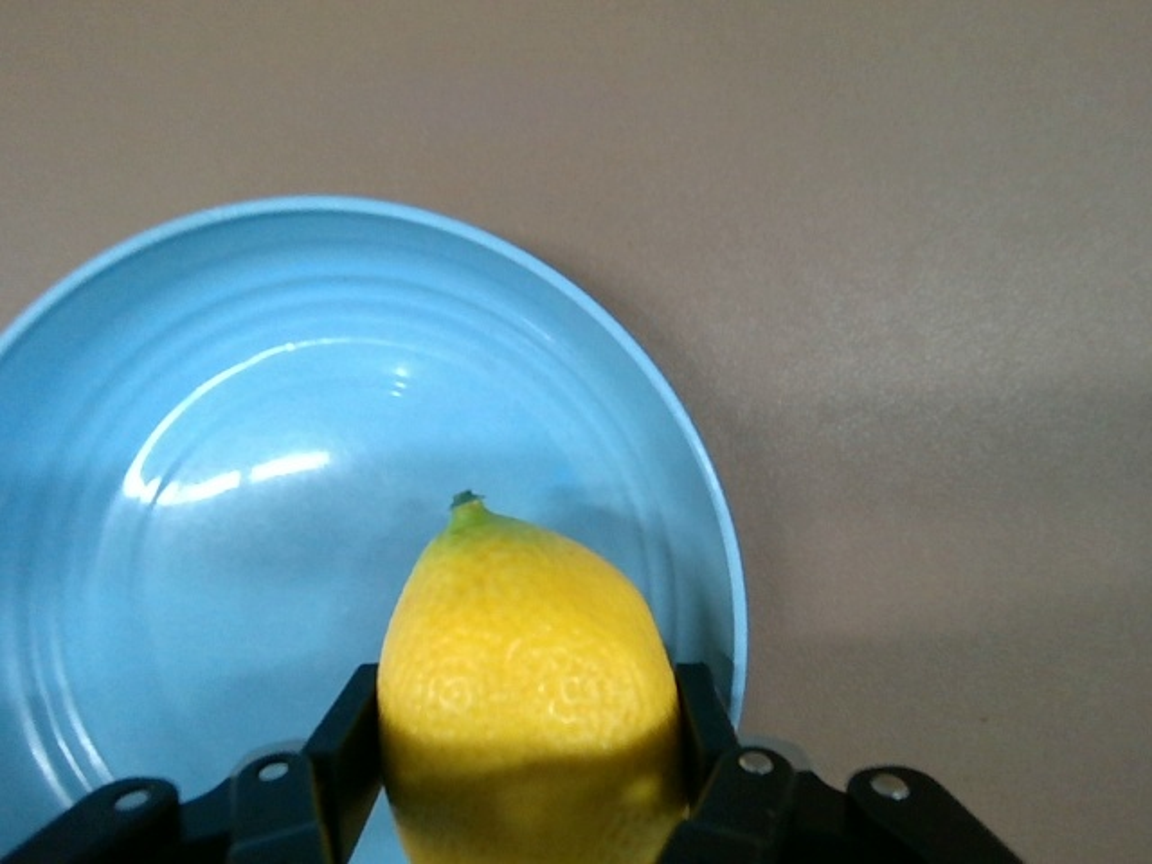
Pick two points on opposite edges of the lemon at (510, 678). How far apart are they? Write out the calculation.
Actual size ≈ 5.7 cm
Edge pixels: (378, 678), (674, 678)
Size in the image = 674 - 378 = 296 px
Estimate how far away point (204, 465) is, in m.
0.177
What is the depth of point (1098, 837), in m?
0.172
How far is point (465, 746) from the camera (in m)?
0.120
